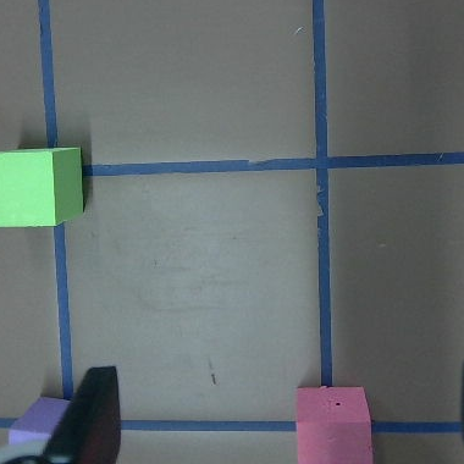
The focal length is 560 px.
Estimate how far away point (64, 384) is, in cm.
52.6
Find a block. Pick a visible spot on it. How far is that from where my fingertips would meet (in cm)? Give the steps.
Where the fingertips would meet: at (286, 375), depth ≈ 16.0 cm
Block: at (32, 186), depth ≈ 44.5 cm
Ahead = object depth - fingertip depth = 44.5 - 16.0 = 28.5 cm
Right of the fingertips ≈ -17.9 cm
Down from the fingertips ≈ -4.6 cm
Straight-line distance = √(ahead² + right² + down²) = √(28.5² + (-17.9)² + (-4.6)²) = 34.0 cm
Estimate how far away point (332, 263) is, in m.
0.499
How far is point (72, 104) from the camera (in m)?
0.505
